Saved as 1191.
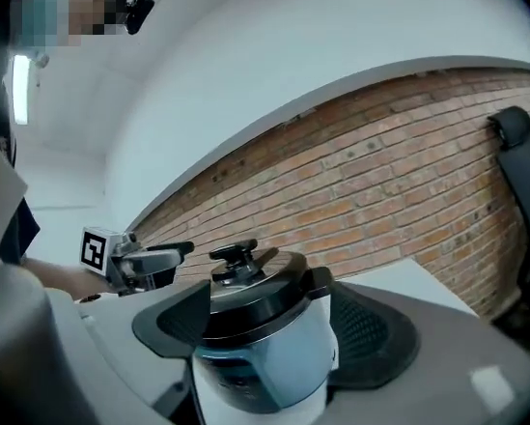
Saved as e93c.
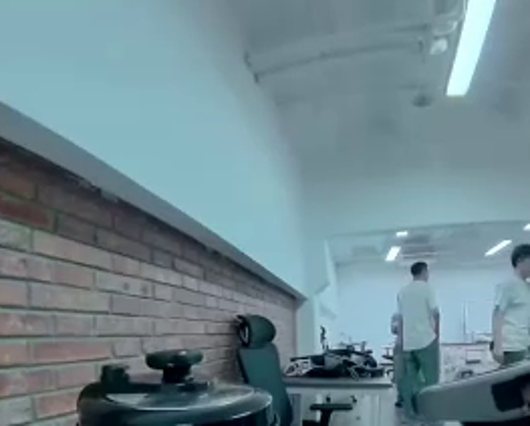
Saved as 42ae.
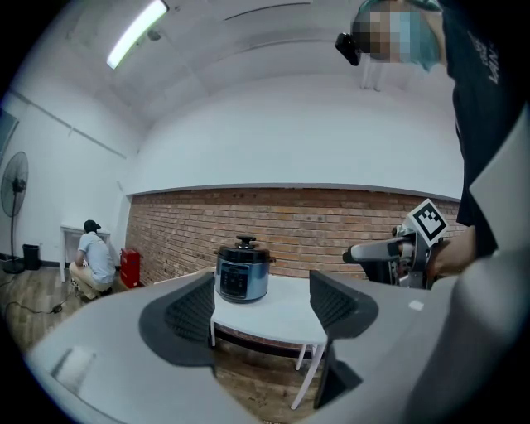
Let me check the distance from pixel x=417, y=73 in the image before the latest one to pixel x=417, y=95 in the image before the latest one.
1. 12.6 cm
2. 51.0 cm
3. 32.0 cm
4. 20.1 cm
4
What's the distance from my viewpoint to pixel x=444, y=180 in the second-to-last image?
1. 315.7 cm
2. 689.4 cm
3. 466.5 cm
1
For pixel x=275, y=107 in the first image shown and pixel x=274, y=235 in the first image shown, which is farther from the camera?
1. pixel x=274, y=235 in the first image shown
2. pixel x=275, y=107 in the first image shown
1
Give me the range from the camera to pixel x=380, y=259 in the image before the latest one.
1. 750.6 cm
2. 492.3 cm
2
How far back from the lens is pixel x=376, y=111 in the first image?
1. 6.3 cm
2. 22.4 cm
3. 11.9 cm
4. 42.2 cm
4
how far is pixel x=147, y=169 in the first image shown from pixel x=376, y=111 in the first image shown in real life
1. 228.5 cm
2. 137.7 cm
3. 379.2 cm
2
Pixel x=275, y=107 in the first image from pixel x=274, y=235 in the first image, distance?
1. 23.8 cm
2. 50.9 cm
2
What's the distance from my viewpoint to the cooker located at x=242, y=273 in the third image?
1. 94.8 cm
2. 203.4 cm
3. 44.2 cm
3
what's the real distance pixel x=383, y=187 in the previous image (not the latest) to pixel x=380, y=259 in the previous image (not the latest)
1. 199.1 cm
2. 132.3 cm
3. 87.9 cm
1
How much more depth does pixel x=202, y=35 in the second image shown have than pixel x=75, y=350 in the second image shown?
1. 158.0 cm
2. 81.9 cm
2
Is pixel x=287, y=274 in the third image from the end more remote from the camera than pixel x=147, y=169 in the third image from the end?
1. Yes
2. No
2
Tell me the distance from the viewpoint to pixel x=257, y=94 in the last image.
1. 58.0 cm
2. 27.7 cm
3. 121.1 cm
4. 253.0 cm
3
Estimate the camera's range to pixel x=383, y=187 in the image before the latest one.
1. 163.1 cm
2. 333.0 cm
2
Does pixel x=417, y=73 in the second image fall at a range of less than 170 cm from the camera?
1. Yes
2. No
2
